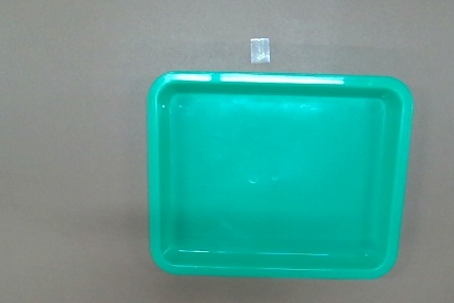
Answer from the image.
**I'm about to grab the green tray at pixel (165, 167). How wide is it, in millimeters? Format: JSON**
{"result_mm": 334}

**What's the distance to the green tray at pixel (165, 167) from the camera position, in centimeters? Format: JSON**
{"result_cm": 54.6}

